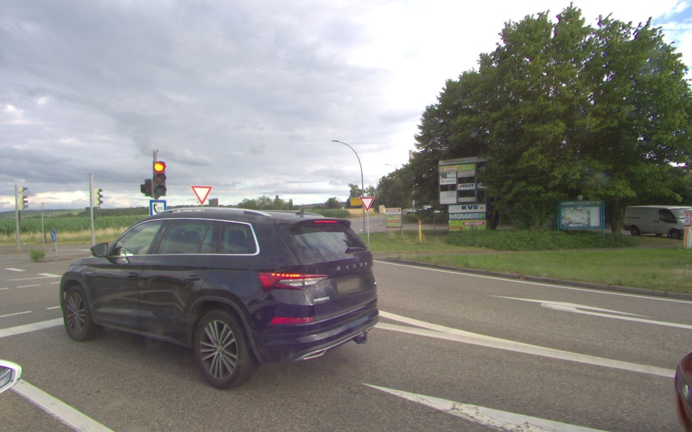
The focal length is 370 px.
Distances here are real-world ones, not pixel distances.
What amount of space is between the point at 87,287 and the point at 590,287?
986cm

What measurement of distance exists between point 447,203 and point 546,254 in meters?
11.0

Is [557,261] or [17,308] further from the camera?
[557,261]

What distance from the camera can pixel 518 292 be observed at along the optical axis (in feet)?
26.8

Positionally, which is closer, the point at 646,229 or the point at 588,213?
the point at 588,213

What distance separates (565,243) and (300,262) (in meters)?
19.2

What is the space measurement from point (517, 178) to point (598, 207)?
4561 millimetres

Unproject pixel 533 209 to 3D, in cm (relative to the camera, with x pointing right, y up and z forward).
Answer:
(1032, 37, 2018)

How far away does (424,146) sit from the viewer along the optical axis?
26.6m

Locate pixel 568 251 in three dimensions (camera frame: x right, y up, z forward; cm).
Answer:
(1070, -166, 1757)

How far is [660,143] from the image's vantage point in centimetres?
1721

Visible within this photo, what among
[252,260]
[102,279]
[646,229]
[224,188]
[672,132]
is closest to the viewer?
[252,260]

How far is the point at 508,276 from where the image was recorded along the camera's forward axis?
10.2 metres

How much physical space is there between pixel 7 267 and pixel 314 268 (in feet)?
52.2

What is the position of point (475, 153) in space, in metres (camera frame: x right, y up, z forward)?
(9.16, 4.23, 26.07)

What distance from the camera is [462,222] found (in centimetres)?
2550

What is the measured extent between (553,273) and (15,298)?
41.8ft

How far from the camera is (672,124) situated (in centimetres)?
1661

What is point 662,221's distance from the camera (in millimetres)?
23216

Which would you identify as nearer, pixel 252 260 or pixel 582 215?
pixel 252 260

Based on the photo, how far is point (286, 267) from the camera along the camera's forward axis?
3.12m

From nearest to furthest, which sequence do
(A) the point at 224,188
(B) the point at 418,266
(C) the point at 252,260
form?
1. (C) the point at 252,260
2. (B) the point at 418,266
3. (A) the point at 224,188

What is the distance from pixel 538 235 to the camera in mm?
18590
